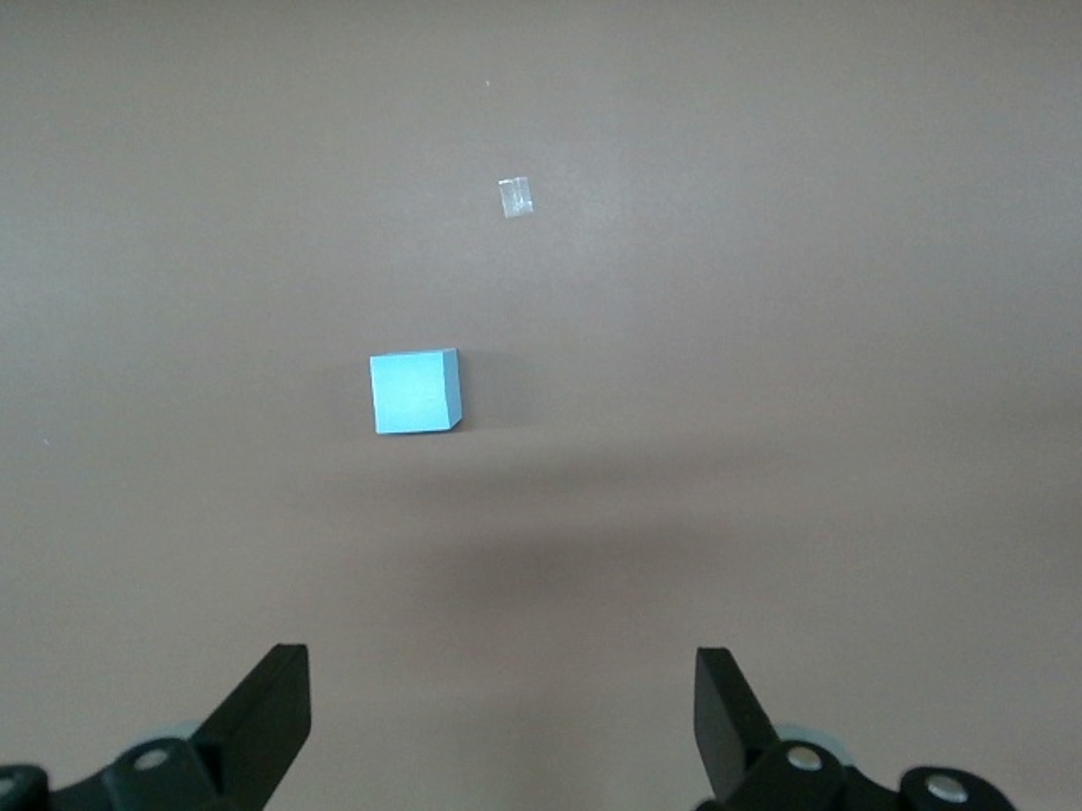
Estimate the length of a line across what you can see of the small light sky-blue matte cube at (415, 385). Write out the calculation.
True size ≈ 6.1 cm
Edge pixels: (413, 351), (419, 430)
Size in the image = √((419 − 413)² + (430 − 351)²) = 79 px
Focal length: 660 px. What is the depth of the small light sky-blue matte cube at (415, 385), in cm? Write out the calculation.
Distance from the camera = focal length × true size / size in the image = 660 × 6.1 / 79 = 51.0 cm
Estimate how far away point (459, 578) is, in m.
0.594
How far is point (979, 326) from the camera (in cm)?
54.1
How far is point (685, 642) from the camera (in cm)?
59.6
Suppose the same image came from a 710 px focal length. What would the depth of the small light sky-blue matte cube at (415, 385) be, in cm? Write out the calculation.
Distance from the camera = focal length × true size / size in the image = 710 × 6.1 / 79 = 54.8 cm
